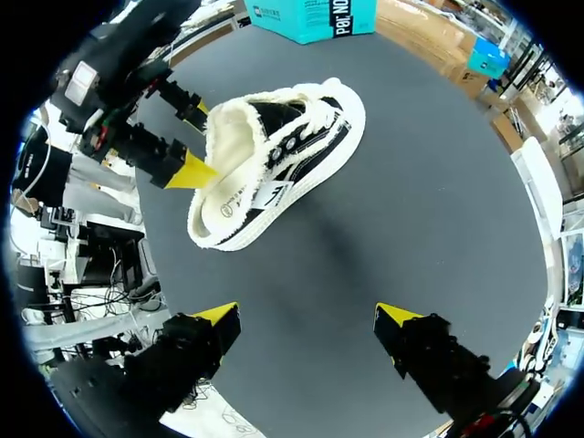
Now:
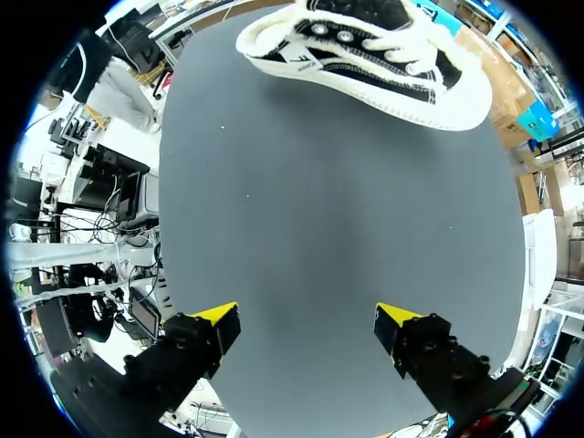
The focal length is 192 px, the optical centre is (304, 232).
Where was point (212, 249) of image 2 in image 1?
[211, 289]
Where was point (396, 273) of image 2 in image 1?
[400, 255]
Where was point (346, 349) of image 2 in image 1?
[375, 351]
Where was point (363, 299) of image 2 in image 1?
[375, 294]
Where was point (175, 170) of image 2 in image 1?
[159, 224]
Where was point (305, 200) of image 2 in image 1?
[283, 214]
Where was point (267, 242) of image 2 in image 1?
[260, 267]
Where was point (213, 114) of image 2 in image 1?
hidden
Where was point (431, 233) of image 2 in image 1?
[421, 202]
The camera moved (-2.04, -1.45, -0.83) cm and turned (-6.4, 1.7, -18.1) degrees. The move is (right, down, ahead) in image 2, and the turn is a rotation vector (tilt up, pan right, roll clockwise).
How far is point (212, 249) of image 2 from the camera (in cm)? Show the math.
In image 1: (211, 289)
Lens distortion: too large to triangulate
Depth: about 23.2 cm
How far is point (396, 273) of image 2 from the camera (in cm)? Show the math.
In image 1: (400, 255)
Lens distortion: too large to triangulate
Depth: about 21.9 cm
